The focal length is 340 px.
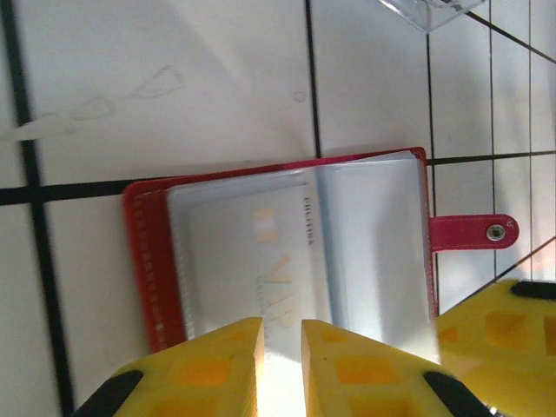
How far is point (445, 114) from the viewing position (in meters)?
0.21

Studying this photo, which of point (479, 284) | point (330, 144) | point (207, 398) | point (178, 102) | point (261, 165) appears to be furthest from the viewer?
point (479, 284)

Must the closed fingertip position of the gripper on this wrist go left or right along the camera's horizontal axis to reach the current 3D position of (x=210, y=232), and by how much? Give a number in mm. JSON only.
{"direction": "left", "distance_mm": 22}

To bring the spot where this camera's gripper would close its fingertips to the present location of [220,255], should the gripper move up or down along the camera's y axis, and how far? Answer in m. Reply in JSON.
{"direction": "up", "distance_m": 0.020}

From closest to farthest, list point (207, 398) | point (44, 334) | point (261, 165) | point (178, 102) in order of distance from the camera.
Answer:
point (207, 398) < point (44, 334) < point (178, 102) < point (261, 165)

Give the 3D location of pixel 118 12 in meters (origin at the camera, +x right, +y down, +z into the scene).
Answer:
(-0.043, -0.054, 0.093)

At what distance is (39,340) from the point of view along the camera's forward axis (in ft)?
0.27

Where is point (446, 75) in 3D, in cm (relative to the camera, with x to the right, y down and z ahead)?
(10.7, -8.5, 21.5)

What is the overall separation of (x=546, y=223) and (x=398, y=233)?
0.32 metres

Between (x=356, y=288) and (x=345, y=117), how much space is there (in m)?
0.07

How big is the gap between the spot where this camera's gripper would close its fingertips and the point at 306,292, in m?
0.03

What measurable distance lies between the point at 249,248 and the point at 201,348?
4.2cm

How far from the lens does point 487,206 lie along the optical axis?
0.868ft

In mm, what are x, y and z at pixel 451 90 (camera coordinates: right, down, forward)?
(113, -78, 221)

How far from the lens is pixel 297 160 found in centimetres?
13.6

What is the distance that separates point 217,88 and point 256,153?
0.03m

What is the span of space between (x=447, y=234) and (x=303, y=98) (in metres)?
0.12

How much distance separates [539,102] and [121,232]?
0.42m

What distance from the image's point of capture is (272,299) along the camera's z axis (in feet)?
0.38

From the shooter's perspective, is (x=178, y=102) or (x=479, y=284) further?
(x=479, y=284)

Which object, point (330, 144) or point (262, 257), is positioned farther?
point (330, 144)

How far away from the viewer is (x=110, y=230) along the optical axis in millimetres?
93

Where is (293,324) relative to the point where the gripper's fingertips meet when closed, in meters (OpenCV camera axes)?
(0.005, 0.006, 0.028)

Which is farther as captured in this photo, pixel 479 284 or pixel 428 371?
pixel 479 284

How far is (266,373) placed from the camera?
11.7 cm

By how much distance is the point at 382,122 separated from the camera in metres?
0.17

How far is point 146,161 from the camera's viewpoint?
0.10 m
